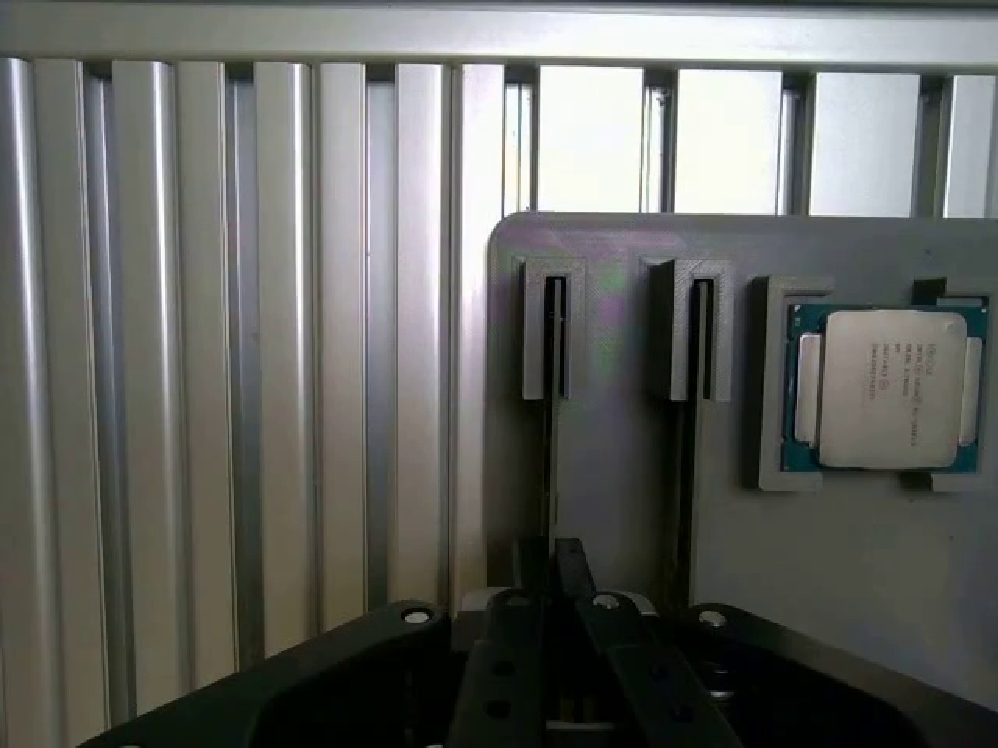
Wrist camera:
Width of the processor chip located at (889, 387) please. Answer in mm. 38 millimeters
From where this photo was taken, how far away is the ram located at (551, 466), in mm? 169 millimeters
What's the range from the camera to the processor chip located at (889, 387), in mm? 159 millimeters
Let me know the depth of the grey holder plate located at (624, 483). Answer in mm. 175 millimeters
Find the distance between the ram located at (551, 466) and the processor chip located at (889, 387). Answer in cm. 9.1 centimeters
